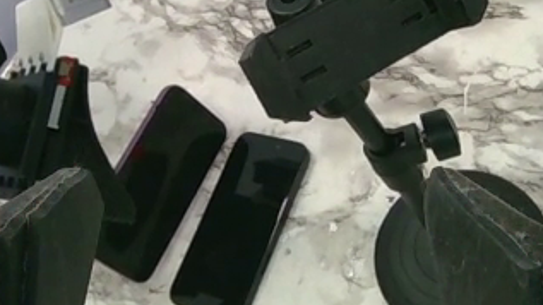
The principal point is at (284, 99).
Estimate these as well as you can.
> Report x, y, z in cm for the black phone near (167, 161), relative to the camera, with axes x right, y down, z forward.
(-9.4, 5.0, 53.6)
